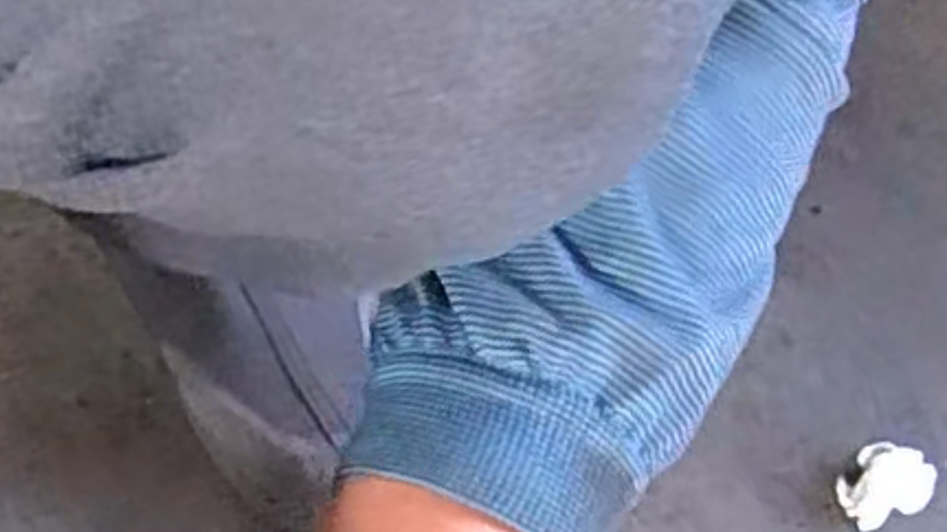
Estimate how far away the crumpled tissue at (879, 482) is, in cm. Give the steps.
Edges: (833, 488), (937, 488)
Actual size ≈ 4.9 cm
Size in the image = 937 - 833 = 104 px
Focal length ≈ 1270 px
Depth = focal length * actual size / size in the image = 1270 * 4.9 / 104 = 59.8 cm
